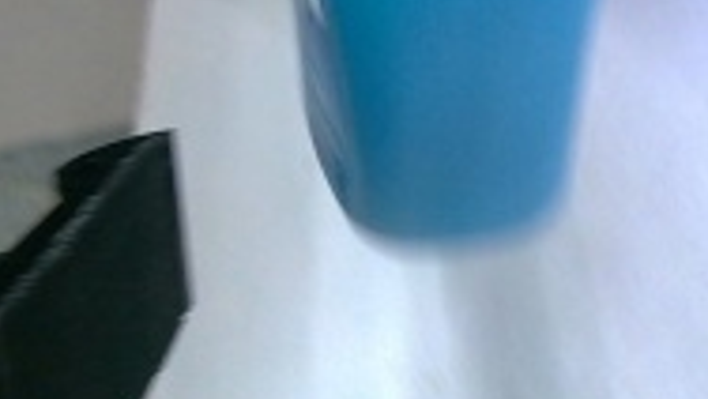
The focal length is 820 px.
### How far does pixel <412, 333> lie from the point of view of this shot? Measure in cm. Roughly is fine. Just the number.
23

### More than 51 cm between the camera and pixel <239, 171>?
No

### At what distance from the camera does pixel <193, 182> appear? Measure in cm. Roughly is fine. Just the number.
26

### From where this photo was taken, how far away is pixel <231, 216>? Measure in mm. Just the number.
255

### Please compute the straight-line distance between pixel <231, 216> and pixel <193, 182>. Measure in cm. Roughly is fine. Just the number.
2

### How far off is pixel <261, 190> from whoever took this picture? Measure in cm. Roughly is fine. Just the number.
26

